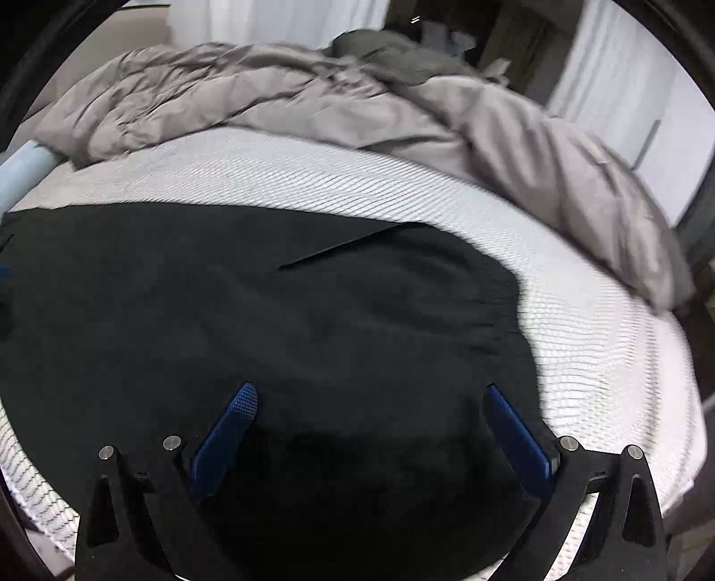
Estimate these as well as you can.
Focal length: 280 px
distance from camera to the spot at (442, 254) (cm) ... 24.3
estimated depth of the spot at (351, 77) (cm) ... 45.4
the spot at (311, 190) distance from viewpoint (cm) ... 31.5
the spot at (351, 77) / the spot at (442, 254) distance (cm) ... 50.8
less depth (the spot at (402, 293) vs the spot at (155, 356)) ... spot at (155, 356)
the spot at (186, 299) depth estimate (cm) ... 17.1
